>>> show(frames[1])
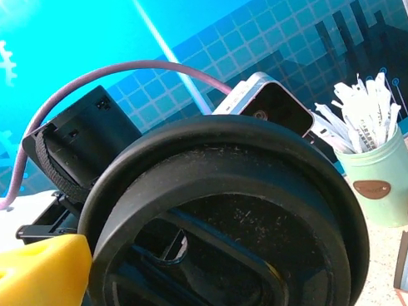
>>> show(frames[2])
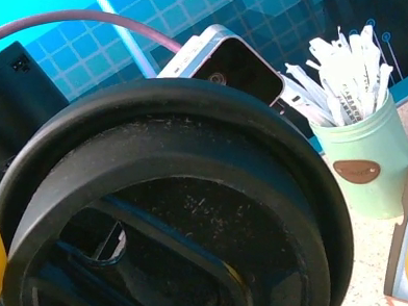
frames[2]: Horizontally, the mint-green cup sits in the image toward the right.
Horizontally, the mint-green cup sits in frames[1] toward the right.
